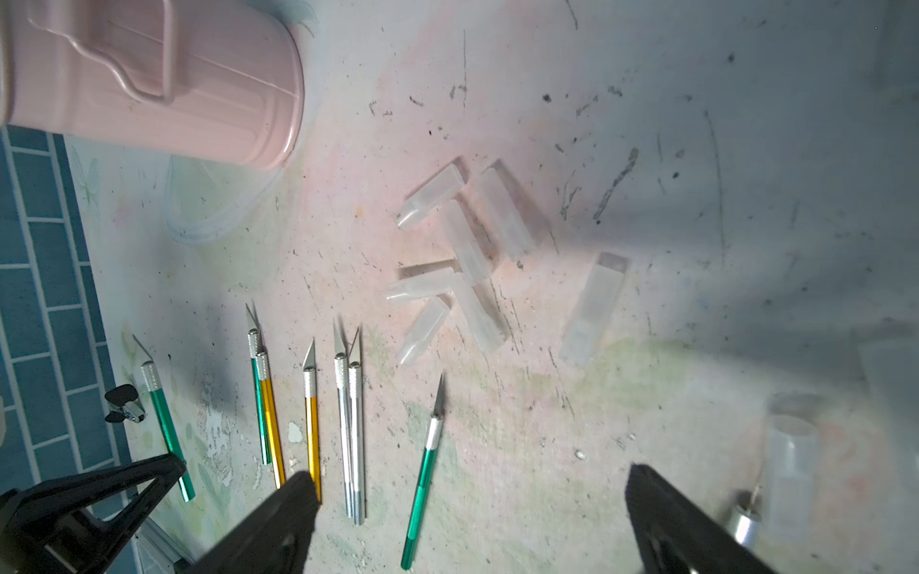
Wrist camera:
Counting only the direction the gripper points, the cup @ (150, 85) is ahead of the jaw tips by 10.9 cm.
To bring the jaws onto the cup @ (150, 85) vertically in the wrist view, the gripper should travel 10.3 cm up.
I need to move sideways to line up with the cup @ (150, 85), and the move is 14.5 cm left.
